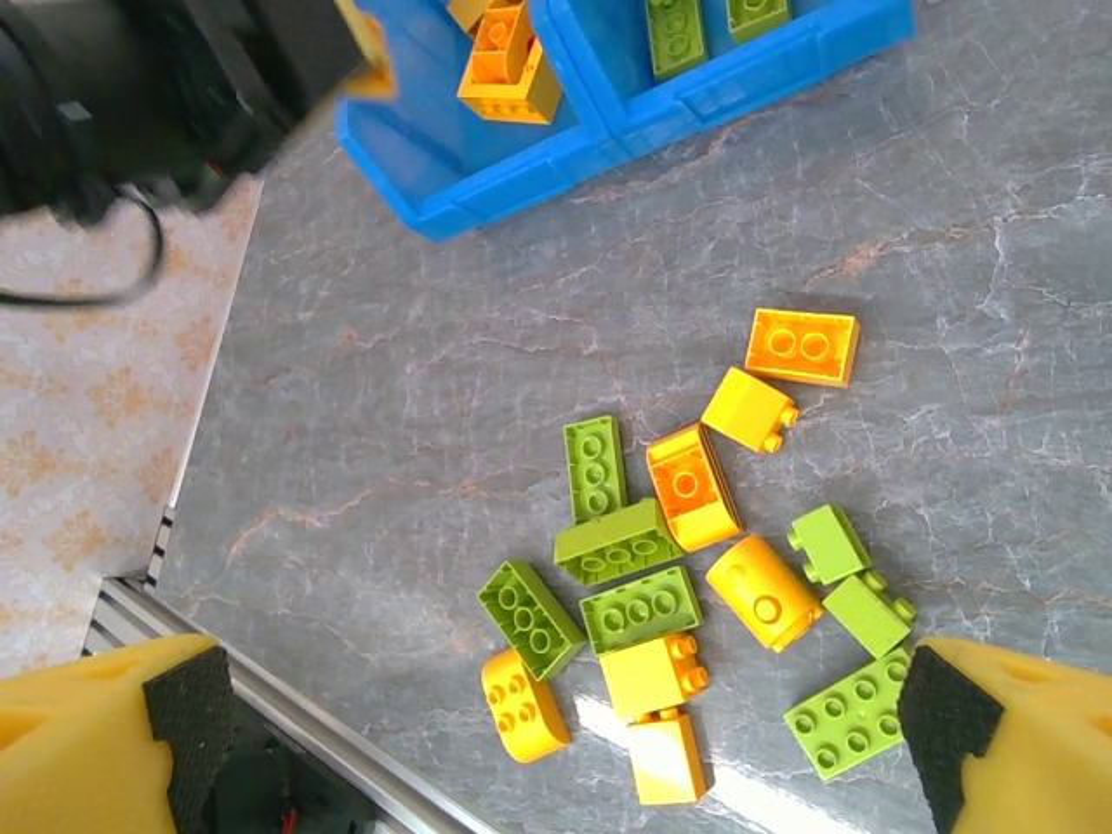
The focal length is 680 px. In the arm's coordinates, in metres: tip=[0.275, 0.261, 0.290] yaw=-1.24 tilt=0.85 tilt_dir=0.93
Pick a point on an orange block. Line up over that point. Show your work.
Orange block: at (751, 577)
Spot straight below the gripper: (863, 594)
Gap right in the image ~ -0.050 m
Gap up in the image ~ 0.006 m
Image right, in the arm's axes = (cos(yaw), sin(yaw)) = (cos(-1.24), sin(-1.24)) = (0.325, -0.946)
Image up, in the arm's axes = (-sin(yaw), cos(yaw)) = (0.946, 0.325)
Move = gap right * image right + gap up * image up = -0.050 * (0.325, -0.946) + 0.006 * (0.946, 0.325) = (-0.011, 0.049) m
Goal = tip + move = (0.275, 0.261) + (-0.011, 0.049) = (0.264, 0.310) m
Length of the move = sqrt((-0.011)**2 + 0.049**2) = 0.050 m
Lined up before the move (within 0.02 m)? 0.050 >= 0.02, so no
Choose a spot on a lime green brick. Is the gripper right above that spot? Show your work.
Lime green brick: at (622, 542)
Spot straight below the gripper: (863, 594)
Gap right in the image ~ -0.119 m
Gap up in the image ~ 0.024 m
Image right, in the arm's axes = (cos(yaw), sin(yaw)) = (cos(-1.24), sin(-1.24)) = (0.325, -0.946)
Image up, in the arm's axes = (-sin(yaw), cos(yaw)) = (0.946, 0.325)
Move = gap right * image right + gap up * image up = -0.119 * (0.325, -0.946) + 0.024 * (0.946, 0.325) = (-0.016, 0.120) m
Goal = tip + move = (0.275, 0.261) + (-0.016, 0.120) = (0.259, 0.381) m
Length of the move = sqrt((-0.016)**2 + 0.120**2) = 0.121 m
Lined up (within 0.02 m)? 0.121 >= 0.02, so no
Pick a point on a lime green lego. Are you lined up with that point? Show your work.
Lime green lego: at (530, 617)
Spot straight below the gripper: (863, 594)
Gap right in the image ~ -0.180 m
Gap up in the image ~ -0.017 m
Image right, in the arm's axes = (cos(yaw), sin(yaw)) = (cos(-1.24), sin(-1.24)) = (0.325, -0.946)
Image up, in the arm's axes = (-sin(yaw), cos(yaw)) = (0.946, 0.325)
Move = gap right * image right + gap up * image up = -0.180 * (0.325, -0.946) + (-0.017) * (0.946, 0.325) = (-0.075, 0.165) m
Goal = tip + move = (0.275, 0.261) + (-0.075, 0.165) = (0.200, 0.426) m
Length of the move = sqrt((-0.075)**2 + 0.165**2) = 0.181 m
Lined up (within 0.02 m)? 0.181 >= 0.02, so no
